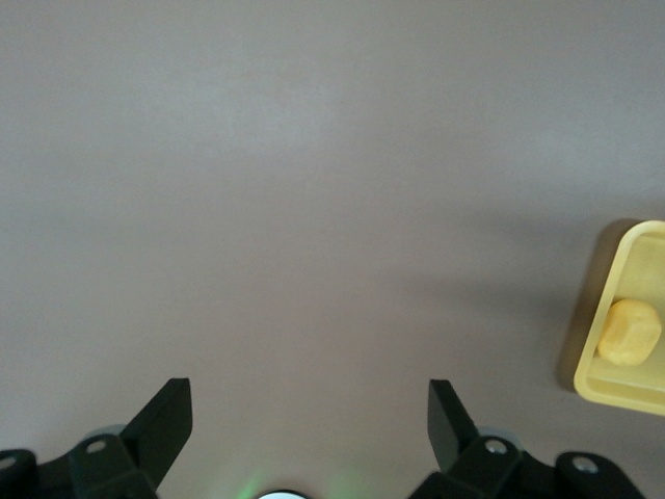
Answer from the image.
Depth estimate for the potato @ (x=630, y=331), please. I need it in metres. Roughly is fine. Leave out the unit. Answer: 0.52
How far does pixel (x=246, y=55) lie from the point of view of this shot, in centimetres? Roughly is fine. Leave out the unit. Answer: 53
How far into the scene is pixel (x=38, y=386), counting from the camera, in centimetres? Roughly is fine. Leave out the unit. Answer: 69
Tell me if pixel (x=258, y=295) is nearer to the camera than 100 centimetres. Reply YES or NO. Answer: YES.
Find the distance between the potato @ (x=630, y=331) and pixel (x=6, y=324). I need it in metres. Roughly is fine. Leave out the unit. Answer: 0.95
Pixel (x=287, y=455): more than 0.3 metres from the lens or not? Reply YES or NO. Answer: YES.
